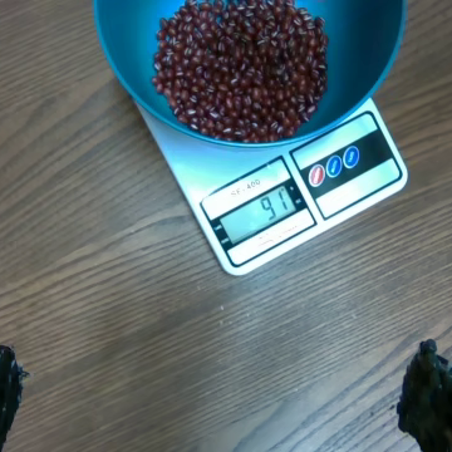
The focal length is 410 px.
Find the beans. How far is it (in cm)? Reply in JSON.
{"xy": [240, 65], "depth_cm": 26.6}
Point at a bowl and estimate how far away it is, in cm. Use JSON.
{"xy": [117, 63], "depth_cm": 21.8}
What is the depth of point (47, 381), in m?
0.29
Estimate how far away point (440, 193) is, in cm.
31.1
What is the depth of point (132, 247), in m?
0.30
